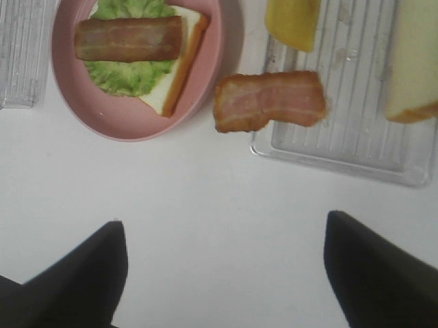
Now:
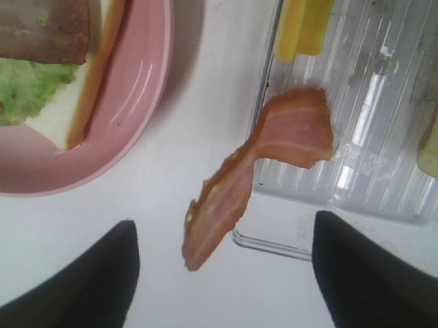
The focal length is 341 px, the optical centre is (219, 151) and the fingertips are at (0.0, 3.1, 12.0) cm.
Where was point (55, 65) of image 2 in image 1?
[162, 62]
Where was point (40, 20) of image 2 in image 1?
[157, 40]
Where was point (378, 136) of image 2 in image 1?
[357, 102]
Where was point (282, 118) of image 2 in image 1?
[289, 90]
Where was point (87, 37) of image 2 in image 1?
[179, 45]
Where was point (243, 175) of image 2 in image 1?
[254, 97]
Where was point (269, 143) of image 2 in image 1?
[282, 108]
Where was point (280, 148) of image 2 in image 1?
[291, 113]
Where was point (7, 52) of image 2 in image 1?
[139, 58]
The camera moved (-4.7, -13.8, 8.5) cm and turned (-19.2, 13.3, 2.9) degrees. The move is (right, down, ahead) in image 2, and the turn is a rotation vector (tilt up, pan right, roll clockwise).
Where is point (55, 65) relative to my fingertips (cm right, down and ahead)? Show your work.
Same point in image 1: (162, 62)
Lens distortion: small
Without the rotation = (162, 62) rotated by (19.2, -13.3, -2.9) degrees = (48, -86)
Disparity in y = -86 - 65 = -151 px
Pixels from centre = -86 - 151 = -237 px
Depth = (focal length * move down - pixels from centre * move ahead) / disparity = (341 * (-13.8) - (-237) * 8.5) / (-151) = (-4705.8 - (-2014.5)) / (-151) = -2691.3 / (-151) = 17.8 cm
Right of the camera = (x - centre x) * depth / focal length = (55 - 219) * 17.8 / 341 = -8.6 cm
Down from the camera = (y - centre y) * depth / focal length = (65 - 151) * 17.8 / 341 = -4.5 cm
From the fingertips = (right, down, depth) - fingertips = (-8.6, -4.5, 17.8) - (0.0, 3.1, 12.0) = (-8.6, -7.6, 5.8) cm
Would closing now pinch that exact spot? no
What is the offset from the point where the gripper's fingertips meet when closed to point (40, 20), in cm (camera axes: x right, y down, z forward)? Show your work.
Same point in image 1: (157, 40)
Lens distortion: small
Without the rotation = (157, 40) rotated by (19.2, -13.3, -2.9) degrees = (36, -119)
Disparity in y = -119 - 20 = -139 px
Pixels from centre = -119 - 151 = -270 px
Depth = (focal length * move down - pixels from centre * move ahead) / disparity = (341 * (-13.8) - (-270) * 8.5) / (-139) = (-4705.8 - (-2295)) / (-139) = -2410.8 / (-139) = 17.3 cm
Right of the camera: about -9.0 cm
Down from the camera: about -6.5 cm
From the fingertips = (right, down, depth) - fingertips = (-9.0, -6.5, 17.3) - (0.0, 3.1, 12.0) = (-9.0, -9.6, 5.3) cm
Would closing now pinch that exact spot? no
